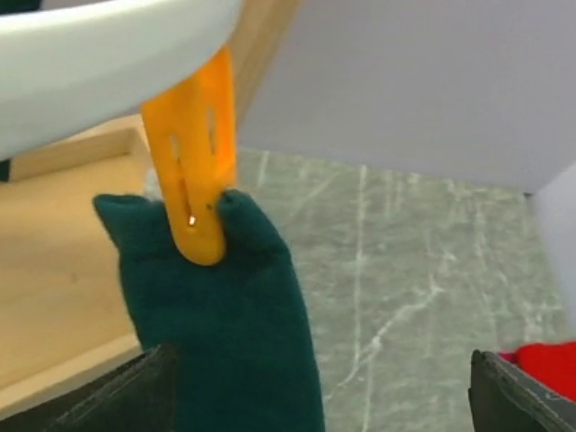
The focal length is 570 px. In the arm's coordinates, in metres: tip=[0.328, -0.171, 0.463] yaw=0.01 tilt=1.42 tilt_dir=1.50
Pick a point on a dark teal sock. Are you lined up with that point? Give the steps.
Dark teal sock: pixel (247, 421)
Spot straight below the gripper: (283, 390)
Offset right in the image ≈ -0.005 m
Offset up in the image ≈ -0.006 m
Image right, in the arm's axes = (cos(yaw), sin(yaw)) = (cos(0.01), sin(0.01)) = (1.000, 0.010)
Image up, in the arm's axes = (-sin(yaw), cos(yaw)) = (-0.010, 1.000)
Move = offset right × image right + offset up × image up = -0.005 × (1.000, 0.010) + (-0.006) × (-0.010, 1.000) = (-0.005, -0.006) m
Goal = tip + move = (0.328, -0.171) + (-0.005, -0.006) = (0.323, -0.177) m
Length of the move = √((-0.005)² + (-0.006)²) = 0.008 m
Lined up (within 0.02 m)? 0.008 < 0.02, so yes
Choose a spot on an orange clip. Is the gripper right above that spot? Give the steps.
Orange clip: pixel (196, 158)
Spot straight below the gripper: (283, 390)
Offset right in the image ≈ -0.044 m
Offset up in the image ≈ 0.040 m
Image right, in the arm's axes = (cos(yaw), sin(yaw)) = (cos(0.01), sin(0.01)) = (1.000, 0.010)
Image up, in the arm's axes = (-sin(yaw), cos(yaw)) = (-0.010, 1.000)
Move = offset right × image right + offset up × image up = -0.044 × (1.000, 0.010) + 0.040 × (-0.010, 1.000) = (-0.044, 0.040) m
Goal = tip + move = (0.328, -0.171) + (-0.044, 0.040) = (0.284, -0.131) m
Length of the move = √((-0.044)² + 0.040²) = 0.059 m
Lined up (within 0.02 m)? 0.059 ≥ 0.02, so no
